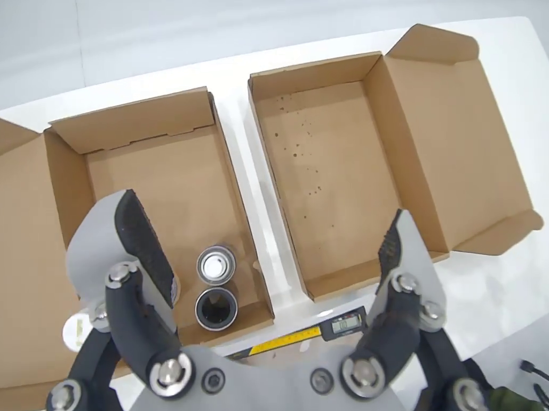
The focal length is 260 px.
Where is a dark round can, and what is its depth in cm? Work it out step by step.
Pixel: (216, 305)
Edges: (195, 309), (237, 309)
Size in pixels = 237 - 195 = 42 px
True size ≈ 5.0 cm
Depth = focal length * true size / size in pixels = 260 * 5.0 / 42 = 31.0 cm
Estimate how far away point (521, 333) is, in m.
1.20
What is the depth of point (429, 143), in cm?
38.0
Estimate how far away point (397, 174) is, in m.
0.42
